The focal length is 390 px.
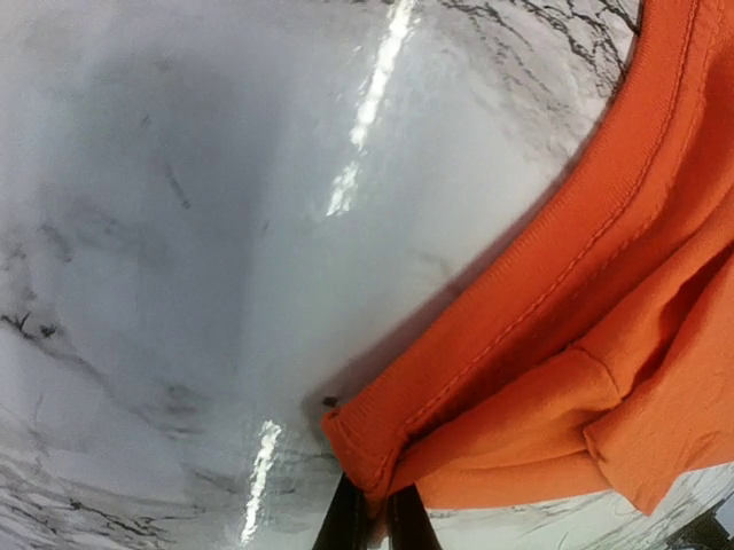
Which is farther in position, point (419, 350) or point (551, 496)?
point (551, 496)

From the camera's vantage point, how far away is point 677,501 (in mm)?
242

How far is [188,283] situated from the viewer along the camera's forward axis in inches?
2.59

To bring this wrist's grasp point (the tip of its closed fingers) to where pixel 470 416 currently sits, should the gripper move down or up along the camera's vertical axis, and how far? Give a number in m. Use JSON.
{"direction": "up", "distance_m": 0.021}

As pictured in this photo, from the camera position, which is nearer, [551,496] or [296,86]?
[296,86]

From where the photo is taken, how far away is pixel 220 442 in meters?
0.08

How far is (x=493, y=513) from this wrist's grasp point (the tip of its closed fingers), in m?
0.07

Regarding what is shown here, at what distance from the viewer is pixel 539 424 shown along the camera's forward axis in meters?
0.09

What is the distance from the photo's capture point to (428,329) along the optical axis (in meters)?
0.08

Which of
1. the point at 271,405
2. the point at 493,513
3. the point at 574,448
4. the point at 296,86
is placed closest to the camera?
the point at 296,86

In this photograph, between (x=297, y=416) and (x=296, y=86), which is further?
(x=297, y=416)

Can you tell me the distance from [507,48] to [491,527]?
166 millimetres

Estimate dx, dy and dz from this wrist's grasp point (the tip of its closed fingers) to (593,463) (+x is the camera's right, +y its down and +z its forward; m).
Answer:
(0.082, 0.015, 0.027)

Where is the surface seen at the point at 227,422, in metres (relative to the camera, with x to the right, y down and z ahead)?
(-0.034, 0.032, 0.081)

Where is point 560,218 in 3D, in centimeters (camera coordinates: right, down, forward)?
(4.0, -1.4, 7.7)

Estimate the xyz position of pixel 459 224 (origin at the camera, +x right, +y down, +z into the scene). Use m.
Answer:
(0.017, -0.012, 0.074)

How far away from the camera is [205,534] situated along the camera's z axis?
0.10 meters

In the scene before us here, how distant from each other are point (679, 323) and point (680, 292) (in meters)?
0.01

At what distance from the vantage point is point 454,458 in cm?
8.6

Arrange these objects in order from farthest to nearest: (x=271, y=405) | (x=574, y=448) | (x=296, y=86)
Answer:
(x=574, y=448)
(x=271, y=405)
(x=296, y=86)

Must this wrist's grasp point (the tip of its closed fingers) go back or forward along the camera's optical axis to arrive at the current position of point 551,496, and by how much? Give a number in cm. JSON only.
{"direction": "forward", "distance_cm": 3.0}

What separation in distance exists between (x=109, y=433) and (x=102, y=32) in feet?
0.28

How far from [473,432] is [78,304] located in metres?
0.09

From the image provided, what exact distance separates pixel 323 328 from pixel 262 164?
0.03 metres

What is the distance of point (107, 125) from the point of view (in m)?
0.05

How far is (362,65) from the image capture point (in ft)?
0.19

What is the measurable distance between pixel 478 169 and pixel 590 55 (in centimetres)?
3.9
